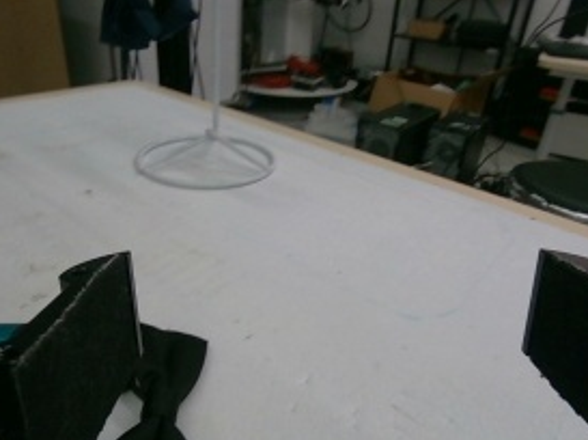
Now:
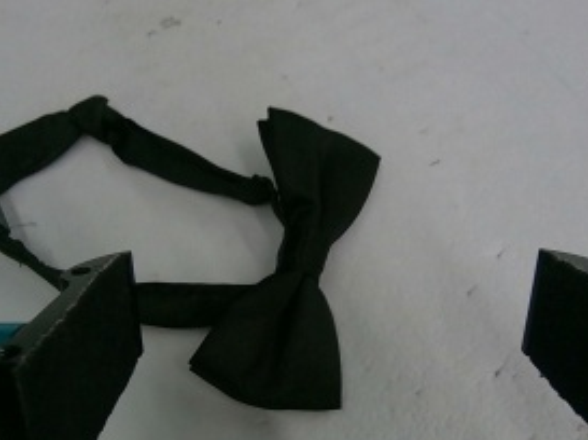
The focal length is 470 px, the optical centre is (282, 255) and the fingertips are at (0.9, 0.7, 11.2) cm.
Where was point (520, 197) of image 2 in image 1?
[311, 343]
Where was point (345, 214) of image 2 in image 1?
[188, 378]
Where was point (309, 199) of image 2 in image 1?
[158, 371]
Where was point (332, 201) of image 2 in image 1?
[176, 371]
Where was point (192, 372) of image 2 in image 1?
out of view
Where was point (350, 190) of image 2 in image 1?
[188, 362]
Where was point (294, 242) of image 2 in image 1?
[149, 399]
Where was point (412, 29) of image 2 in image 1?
[215, 267]
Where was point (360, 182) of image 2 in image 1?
[195, 356]
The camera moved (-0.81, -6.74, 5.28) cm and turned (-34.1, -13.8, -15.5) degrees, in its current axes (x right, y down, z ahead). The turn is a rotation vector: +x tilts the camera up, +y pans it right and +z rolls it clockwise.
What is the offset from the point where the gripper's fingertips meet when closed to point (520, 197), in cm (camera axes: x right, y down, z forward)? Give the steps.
Same point in image 1: (311, 343)
Lens distortion: small
Without the rotation = (311, 343) rotated by (34.1, 13.8, 15.5) degrees = (450, 73)
Shift in y = 73 − 197 = -124 px
Pixels from centre = 73 − 255 = -182 px
Depth = (focal length × move down − pixels from centre × move ahead) / shift = (470 × (-6.74) − (-182) × 5.28) / (-124) = (-3167.8 − (-960.96)) / (-124) = -2206.84 / (-124) = 17.8 cm
Right of the camera = (x − centre x) × depth / focal length = (520 − 282) × 17.8 / 470 = 9.0 cm
Down from the camera = (y − centre y) × depth / focal length = (197 − 255) × 17.8 / 470 = -2.2 cm
From the fingertips = (right, down, depth) − fingertips = (9.0, -2.2, 17.8) − (0.9, 0.7, 11.2) = (8.1, -2.9, 6.6) cm
Would the fingertips close on that exact spot? no
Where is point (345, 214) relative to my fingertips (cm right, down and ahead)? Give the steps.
Same point in image 1: (188, 378)
Lens distortion: small
Without the rotation = (188, 378) rotated by (34.1, 13.8, 15.5) degrees = (313, 77)
Shift in y = 77 − 214 = -137 px
Pixels from centre = 77 − 255 = -178 px
Depth = (focal length × move down − pixels from centre × move ahead) / shift = (470 × (-6.74) − (-178) × 5.28) / (-137) = (-3167.8 − (-939.84)) / (-137) = -2227.96 / (-137) = 16.3 cm
Right of the camera = (x − centre x) × depth / focal length = (345 − 282) × 16.3 / 470 = 2.2 cm
Down from the camera = (y − centre y) × depth / focal length = (214 − 255) × 16.3 / 470 = -1.4 cm
From the fingertips = (right, down, depth) − fingertips = (2.2, -1.4, 16.3) − (0.9, 0.7, 11.2) = (1.3, -2.1, 5.1) cm
Would the fingertips close on that exact spot? no
